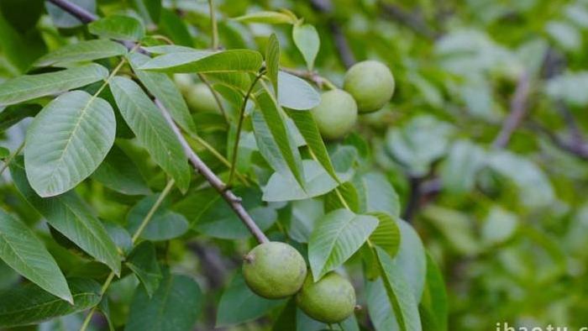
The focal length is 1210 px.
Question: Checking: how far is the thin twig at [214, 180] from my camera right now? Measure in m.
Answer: 0.867 m

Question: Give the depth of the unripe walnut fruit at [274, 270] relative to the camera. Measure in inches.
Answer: 31.7 in

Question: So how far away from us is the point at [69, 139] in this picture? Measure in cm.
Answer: 78.1 cm

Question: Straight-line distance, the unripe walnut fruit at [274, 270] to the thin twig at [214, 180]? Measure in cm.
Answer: 9.5 cm

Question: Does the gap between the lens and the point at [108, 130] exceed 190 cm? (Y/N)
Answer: N

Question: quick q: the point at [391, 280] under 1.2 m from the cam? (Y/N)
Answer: Y

